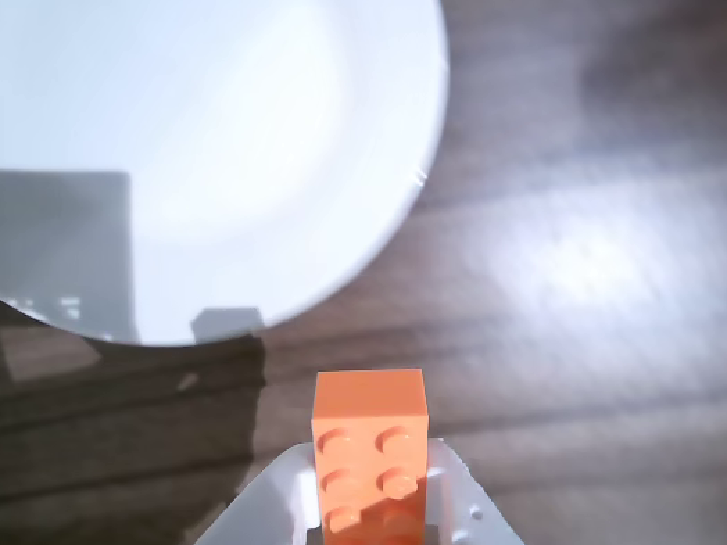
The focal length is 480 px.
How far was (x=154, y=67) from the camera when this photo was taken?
17.9 cm

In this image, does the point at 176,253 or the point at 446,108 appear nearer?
the point at 176,253

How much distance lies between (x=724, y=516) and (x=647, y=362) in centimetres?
6.3

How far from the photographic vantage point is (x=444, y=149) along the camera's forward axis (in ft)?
0.612

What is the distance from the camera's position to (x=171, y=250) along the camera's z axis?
16.6 centimetres

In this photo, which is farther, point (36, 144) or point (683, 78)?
point (683, 78)

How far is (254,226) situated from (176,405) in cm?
7.2

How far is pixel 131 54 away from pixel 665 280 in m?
0.216

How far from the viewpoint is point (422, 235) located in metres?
0.184

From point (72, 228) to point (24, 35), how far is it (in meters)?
0.075

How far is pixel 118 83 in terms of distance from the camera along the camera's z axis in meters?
0.177

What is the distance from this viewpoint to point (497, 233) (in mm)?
184

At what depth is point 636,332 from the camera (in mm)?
182

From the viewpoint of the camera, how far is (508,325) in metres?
0.181

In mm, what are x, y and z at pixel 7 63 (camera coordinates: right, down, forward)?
(-126, -74, 171)

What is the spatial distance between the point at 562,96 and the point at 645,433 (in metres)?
0.130

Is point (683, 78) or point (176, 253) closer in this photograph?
point (176, 253)

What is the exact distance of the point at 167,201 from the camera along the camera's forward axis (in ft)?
0.563

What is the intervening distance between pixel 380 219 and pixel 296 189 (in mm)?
35

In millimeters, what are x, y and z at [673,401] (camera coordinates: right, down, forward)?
(114, 48, 179)

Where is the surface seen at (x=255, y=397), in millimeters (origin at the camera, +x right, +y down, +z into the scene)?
(-40, 46, 178)
